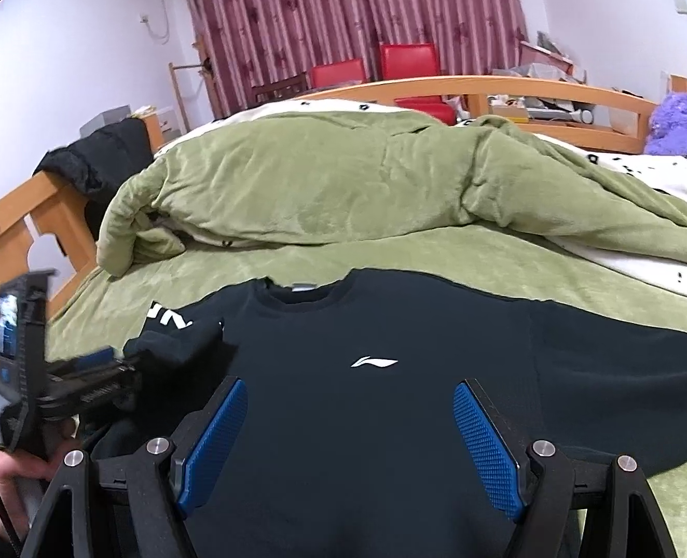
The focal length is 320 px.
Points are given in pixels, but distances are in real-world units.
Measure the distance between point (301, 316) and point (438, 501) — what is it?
0.28 meters

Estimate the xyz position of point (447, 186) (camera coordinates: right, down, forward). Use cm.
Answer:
(18.0, -16.3, 52.6)

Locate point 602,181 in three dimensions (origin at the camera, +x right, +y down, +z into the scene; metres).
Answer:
(0.454, -0.182, 0.410)

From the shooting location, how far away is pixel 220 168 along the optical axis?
0.63m

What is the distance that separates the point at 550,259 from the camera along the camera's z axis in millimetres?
418

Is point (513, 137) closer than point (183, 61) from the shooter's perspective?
Yes

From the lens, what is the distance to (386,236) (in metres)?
0.56

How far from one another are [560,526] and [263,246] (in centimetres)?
64.4

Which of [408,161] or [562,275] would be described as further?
[408,161]

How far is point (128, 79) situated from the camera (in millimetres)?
1413

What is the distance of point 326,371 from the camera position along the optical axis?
33.5 centimetres

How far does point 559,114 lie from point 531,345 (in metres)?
1.80

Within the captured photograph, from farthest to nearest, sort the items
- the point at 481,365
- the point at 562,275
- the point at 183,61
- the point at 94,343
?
the point at 183,61 → the point at 94,343 → the point at 562,275 → the point at 481,365

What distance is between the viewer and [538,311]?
0.33m

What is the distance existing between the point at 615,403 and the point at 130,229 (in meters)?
0.94

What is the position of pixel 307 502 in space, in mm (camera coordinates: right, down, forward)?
(-30, 179, 211)

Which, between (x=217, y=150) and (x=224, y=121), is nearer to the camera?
(x=217, y=150)

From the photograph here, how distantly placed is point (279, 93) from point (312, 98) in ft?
4.79

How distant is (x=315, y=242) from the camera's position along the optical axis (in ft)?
1.94

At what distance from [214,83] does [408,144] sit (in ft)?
7.31

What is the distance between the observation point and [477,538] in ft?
0.53

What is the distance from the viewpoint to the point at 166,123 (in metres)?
1.56

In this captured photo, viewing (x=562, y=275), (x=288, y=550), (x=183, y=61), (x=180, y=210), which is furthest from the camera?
(x=183, y=61)
